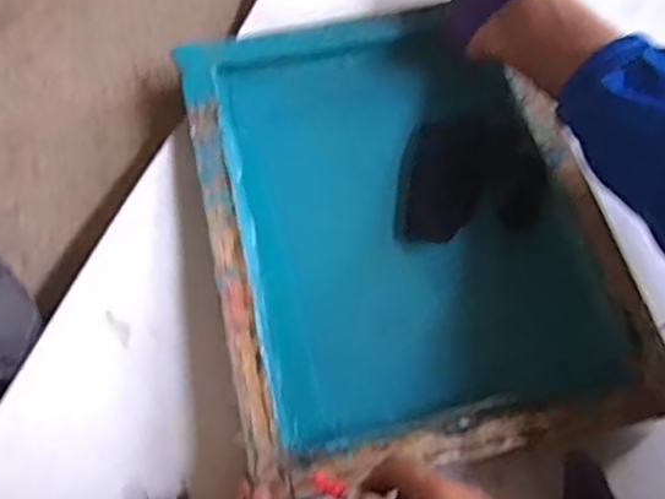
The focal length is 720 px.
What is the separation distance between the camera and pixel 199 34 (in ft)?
2.668

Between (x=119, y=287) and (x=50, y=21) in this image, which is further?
(x=50, y=21)

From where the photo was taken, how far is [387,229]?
705mm

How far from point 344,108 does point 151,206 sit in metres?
0.219

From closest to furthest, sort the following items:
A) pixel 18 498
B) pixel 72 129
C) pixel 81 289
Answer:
pixel 18 498, pixel 81 289, pixel 72 129

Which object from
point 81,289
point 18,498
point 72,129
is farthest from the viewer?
point 72,129

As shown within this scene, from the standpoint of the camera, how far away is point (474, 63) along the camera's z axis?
71.6 centimetres

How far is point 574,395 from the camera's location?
0.640m

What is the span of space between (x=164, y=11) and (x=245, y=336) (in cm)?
42.8

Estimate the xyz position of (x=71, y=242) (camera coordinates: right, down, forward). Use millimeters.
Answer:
(-264, -10, 722)

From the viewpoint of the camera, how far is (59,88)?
2.577 feet

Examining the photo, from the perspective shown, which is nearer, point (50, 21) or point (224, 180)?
point (224, 180)

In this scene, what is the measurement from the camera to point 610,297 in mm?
646

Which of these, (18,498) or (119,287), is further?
(119,287)

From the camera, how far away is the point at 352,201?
71.3cm

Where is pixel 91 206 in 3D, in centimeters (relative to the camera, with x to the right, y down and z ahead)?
(-24.9, -4.6, 73.4)

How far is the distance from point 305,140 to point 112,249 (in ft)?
0.716

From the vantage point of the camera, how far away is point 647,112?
570mm

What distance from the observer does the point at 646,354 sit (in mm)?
632

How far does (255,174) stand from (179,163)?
0.077 m

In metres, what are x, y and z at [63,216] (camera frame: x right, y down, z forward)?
(-0.277, -0.036, 0.732)

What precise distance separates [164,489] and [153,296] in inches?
6.56

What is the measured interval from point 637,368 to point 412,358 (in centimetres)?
18.7
